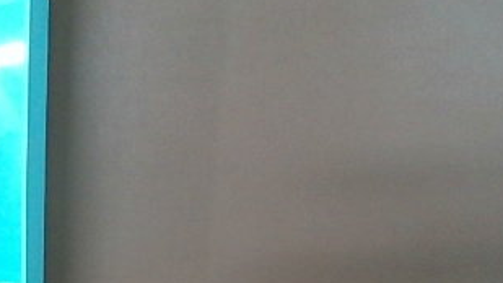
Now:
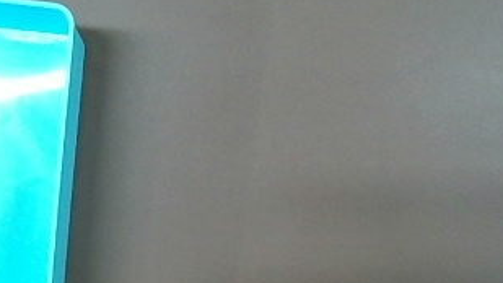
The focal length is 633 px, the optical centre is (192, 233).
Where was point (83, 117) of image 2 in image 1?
[52, 70]
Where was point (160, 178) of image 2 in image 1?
[131, 126]
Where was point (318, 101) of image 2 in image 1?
[282, 41]
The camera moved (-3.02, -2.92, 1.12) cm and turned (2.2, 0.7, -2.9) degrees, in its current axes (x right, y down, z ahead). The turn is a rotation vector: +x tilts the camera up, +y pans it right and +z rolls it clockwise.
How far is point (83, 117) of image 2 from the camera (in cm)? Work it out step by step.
Match in image 1: (52, 70)
Lens distortion: small
Without the rotation = (52, 70) rotated by (-2.2, -0.7, 2.9) degrees = (53, 88)
Disparity in x = 53 - 83 = -30 px
Pixels from centre = 53 - 192 = -139 px
Depth = (focal length * move right - pixels from centre * move ahead) / disparity = (633 * (-3.02) - (-139) * 1.12) / (-30) = (-1911.66 - (-155.68)) / (-30) = -1755.98 / (-30) = 58.5 cm
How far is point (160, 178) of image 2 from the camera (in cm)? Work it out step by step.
Match in image 1: (131, 126)
Lens distortion: small
Without the rotation = (131, 126) rotated by (-2.2, -0.7, 2.9) degrees = (128, 148)
Disparity in x = 128 - 160 = -32 px
Pixels from centre = 128 - 192 = -64 px
Depth = (focal length * move right - pixels from centre * move ahead) / disparity = (633 * (-3.02) - (-64) * 1.12) / (-32) = (-1911.66 - (-71.68)) / (-32) = -1839.98 / (-32) = 57.5 cm
